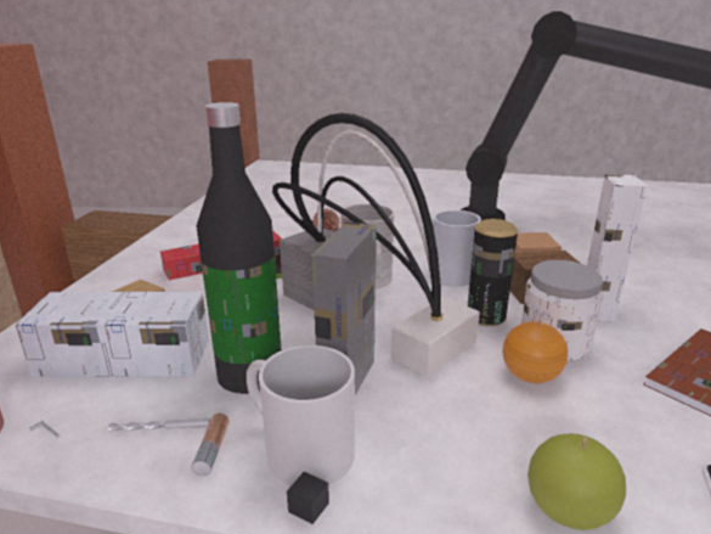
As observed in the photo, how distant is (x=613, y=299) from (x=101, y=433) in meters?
0.631

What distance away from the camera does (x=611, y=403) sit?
590 mm

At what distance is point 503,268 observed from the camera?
69.2cm

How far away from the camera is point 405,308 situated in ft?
2.548

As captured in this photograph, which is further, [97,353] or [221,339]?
[97,353]

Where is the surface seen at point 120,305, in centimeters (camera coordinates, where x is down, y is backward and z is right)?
(4.5, -64.2, -27.3)

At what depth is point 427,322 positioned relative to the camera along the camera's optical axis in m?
0.649

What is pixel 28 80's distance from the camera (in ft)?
7.304

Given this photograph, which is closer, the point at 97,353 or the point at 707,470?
the point at 707,470

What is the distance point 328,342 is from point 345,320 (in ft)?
0.113

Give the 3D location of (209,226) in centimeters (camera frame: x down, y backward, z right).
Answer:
(-3.8, -53.0, -14.0)

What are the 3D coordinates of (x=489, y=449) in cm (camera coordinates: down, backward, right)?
(17.5, -52.9, 12.8)

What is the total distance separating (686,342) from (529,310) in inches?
7.88

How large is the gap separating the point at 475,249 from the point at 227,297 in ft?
1.050

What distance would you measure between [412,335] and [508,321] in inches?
7.22

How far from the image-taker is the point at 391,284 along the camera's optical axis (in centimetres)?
84.5

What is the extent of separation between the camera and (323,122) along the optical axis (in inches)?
23.94

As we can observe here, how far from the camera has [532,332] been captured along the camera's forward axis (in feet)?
1.967

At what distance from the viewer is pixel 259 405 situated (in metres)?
0.541

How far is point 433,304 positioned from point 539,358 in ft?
0.428
